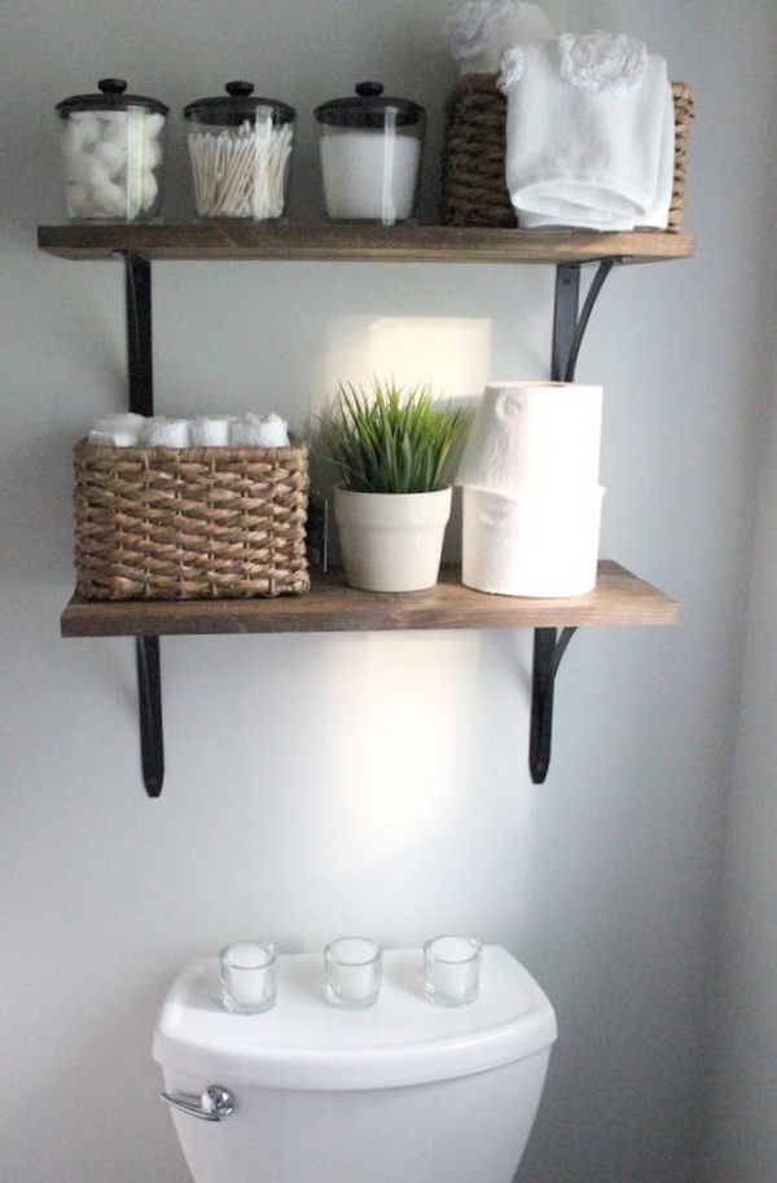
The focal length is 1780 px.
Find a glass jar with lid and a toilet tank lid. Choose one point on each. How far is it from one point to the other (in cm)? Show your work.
Glass jar with lid: pixel (113, 154), depth ≈ 160.2 cm
Toilet tank lid: pixel (355, 1034), depth ≈ 181.5 cm
Gap in the image plane ≈ 87.1 cm
Depth gap = 181.5 - 160.2 = 21.3 cm
Total distance = sqrt(gap in the image plane^2 + depth gap^2) = sqrt(87.1^2 + 21.3^2) = 89.7 cm
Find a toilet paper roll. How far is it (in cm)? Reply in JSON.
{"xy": [531, 542], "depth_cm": 171.7}
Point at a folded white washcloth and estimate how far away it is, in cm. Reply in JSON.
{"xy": [588, 133], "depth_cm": 159.5}
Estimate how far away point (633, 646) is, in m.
1.940
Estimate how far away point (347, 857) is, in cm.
194.5
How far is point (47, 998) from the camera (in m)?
1.937
